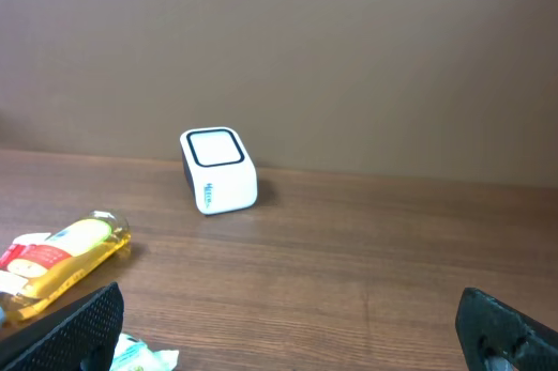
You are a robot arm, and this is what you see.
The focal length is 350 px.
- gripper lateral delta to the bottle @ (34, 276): 228 mm left
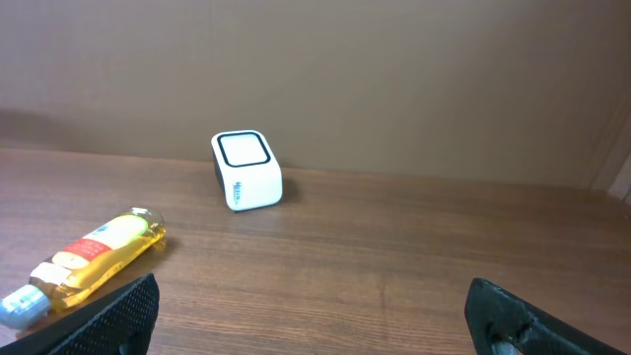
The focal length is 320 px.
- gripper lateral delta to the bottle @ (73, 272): 228 mm left
